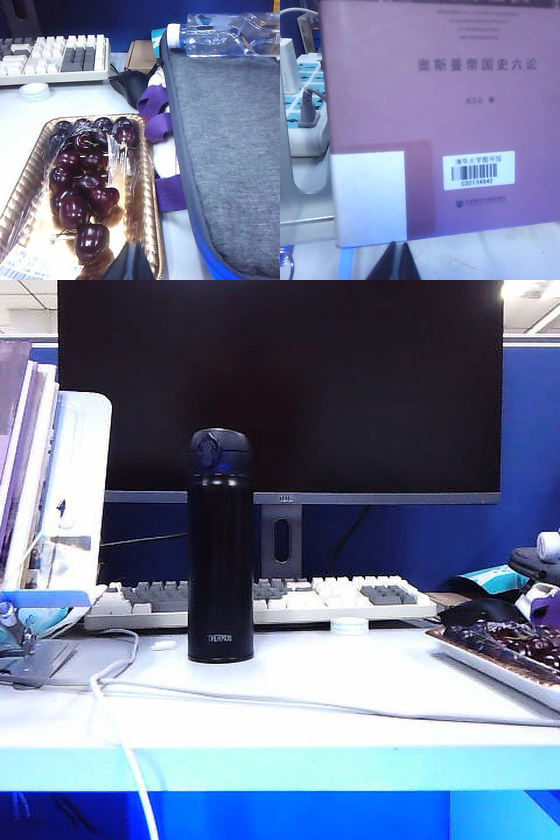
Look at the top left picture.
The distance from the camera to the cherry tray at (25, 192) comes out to 27.3cm.
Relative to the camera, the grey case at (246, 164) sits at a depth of 20.7cm.
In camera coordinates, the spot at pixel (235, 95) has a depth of 29.1cm.
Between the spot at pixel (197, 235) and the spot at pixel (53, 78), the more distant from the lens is the spot at pixel (53, 78).
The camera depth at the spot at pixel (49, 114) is 42.4cm.
